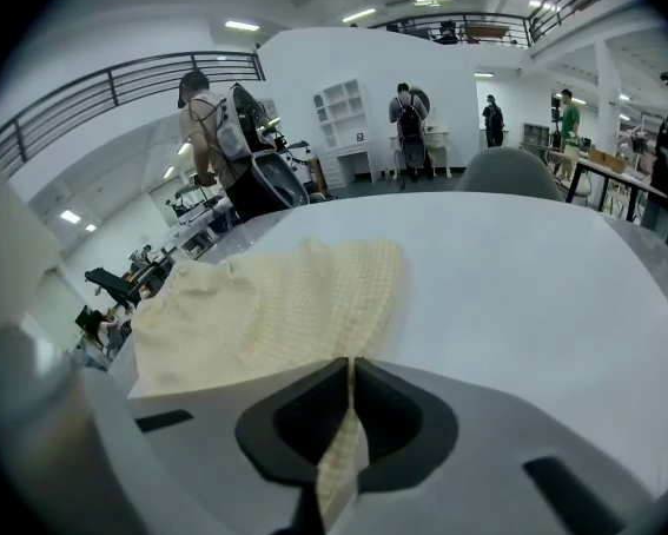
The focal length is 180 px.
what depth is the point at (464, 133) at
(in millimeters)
2065 millimeters
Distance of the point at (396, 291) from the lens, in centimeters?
16.9 centimeters
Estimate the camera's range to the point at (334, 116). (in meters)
2.772 meters
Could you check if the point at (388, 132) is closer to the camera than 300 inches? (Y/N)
Y
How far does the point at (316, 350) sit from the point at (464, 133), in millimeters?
3680 millimeters
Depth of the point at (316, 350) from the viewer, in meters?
0.148 meters
